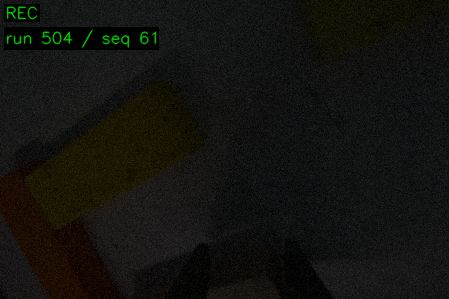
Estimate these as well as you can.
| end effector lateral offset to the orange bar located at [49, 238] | Left by 0.102 m |
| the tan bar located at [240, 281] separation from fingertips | 0.011 m |
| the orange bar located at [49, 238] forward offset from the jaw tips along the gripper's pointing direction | 0.011 m |
